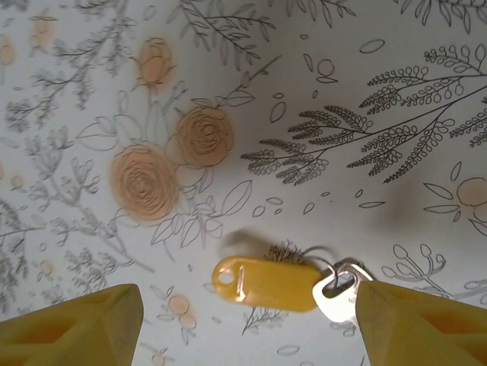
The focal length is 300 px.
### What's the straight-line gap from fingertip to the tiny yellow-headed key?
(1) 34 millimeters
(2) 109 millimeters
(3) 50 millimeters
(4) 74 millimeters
(1)

